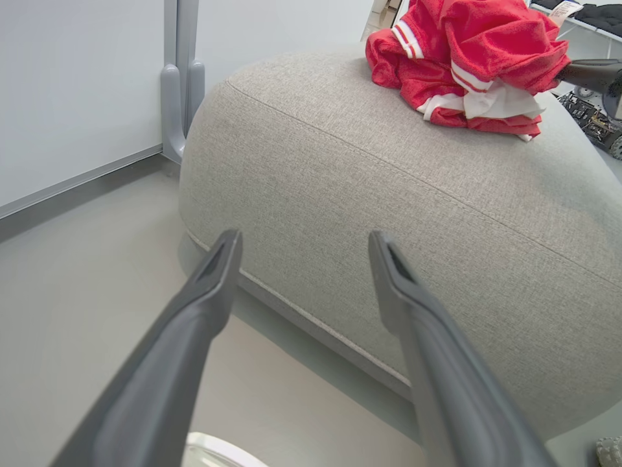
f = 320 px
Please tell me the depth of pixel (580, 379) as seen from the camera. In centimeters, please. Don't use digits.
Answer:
twenty-eight centimetres
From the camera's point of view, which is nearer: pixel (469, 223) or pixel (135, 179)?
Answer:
pixel (469, 223)
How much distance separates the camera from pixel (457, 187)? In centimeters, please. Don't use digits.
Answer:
twenty-nine centimetres
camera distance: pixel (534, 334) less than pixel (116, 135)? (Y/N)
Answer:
Y
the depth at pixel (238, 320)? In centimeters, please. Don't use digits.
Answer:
forty-nine centimetres
